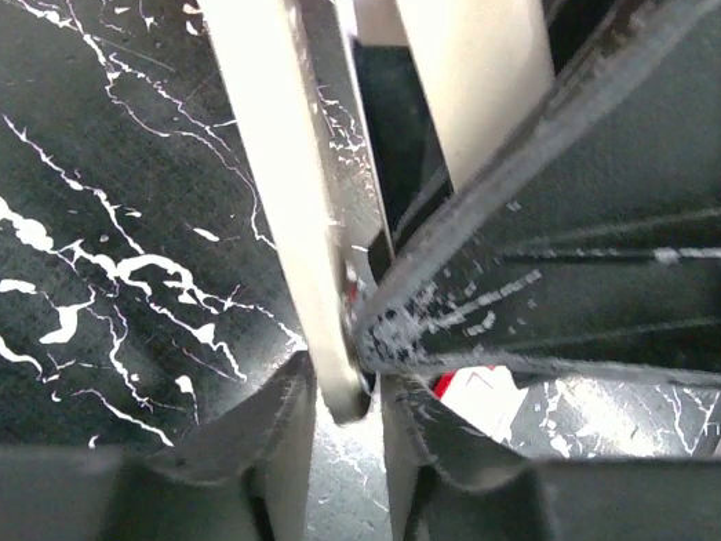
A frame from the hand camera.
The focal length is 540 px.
pixel (32, 436) depth (from camera)	0.18 m.
farther object (pixel (324, 315) | pixel (262, 467))	Pixel (324, 315).
pixel (294, 440) to pixel (541, 155) depth separation	0.02 m.
sensor-to-pixel (301, 476) distance	0.12 m.
point-to-point distance pixel (541, 155)–pixel (294, 440)	0.07 m.
pixel (266, 144) z distance from camera	0.09 m.
Euclidean pixel (262, 467)–pixel (301, 476)	0.05 m.
